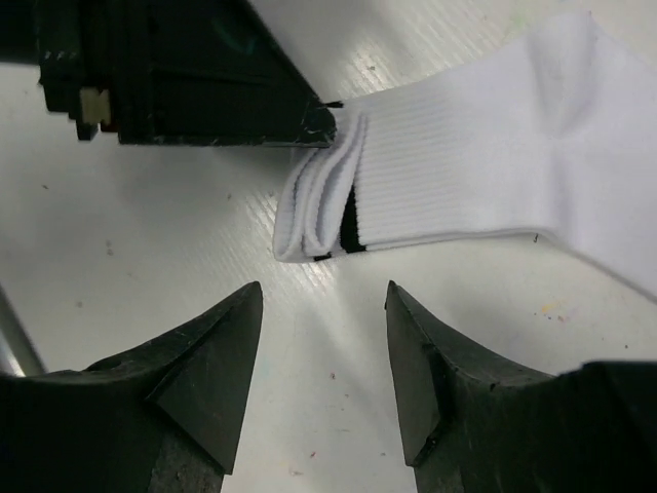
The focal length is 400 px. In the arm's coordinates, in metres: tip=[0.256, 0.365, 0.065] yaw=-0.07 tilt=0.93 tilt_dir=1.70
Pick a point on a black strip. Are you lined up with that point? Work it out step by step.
Black strip: pixel (350, 241)
Spot straight below the gripper: (355, 284)
Gap right in the picture ≈ -0.001 m
Gap up in the picture ≈ 0.021 m
Picture right, in the arm's axes = (cos(yaw), sin(yaw)) = (cos(-0.07), sin(-0.07)) = (0.998, -0.070)
Picture up, in the arm's axes = (-sin(yaw), cos(yaw)) = (0.070, 0.998)
Move = gap right × picture right + gap up × picture up = -0.001 × (0.998, -0.070) + 0.021 × (0.070, 0.998) = (0.000, 0.021) m
Goal = tip + move = (0.256, 0.365) + (0.000, 0.021) = (0.256, 0.386) m
Distance to move = √(0.000² + 0.021²) = 0.021 m
Lined up (within 0.02 m)? 0.021 ≥ 0.02, so no
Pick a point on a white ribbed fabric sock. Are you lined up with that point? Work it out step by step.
White ribbed fabric sock: pixel (532, 138)
Spot straight below the gripper: (355, 284)
Gap right in the picture ≈ 0.082 m
Gap up in the picture ≈ 0.067 m
Picture right, in the arm's axes = (cos(yaw), sin(yaw)) = (cos(-0.07), sin(-0.07)) = (0.998, -0.070)
Picture up, in the arm's axes = (-sin(yaw), cos(yaw)) = (0.070, 0.998)
Move = gap right × picture right + gap up × picture up = 0.082 × (0.998, -0.070) + 0.067 × (0.070, 0.998) = (0.087, 0.061) m
Goal = tip + move = (0.256, 0.365) + (0.087, 0.061) = (0.343, 0.426) m
Distance to move = √(0.087² + 0.061²) = 0.106 m
Lined up (within 0.02 m)? 0.106 ≥ 0.02, so no
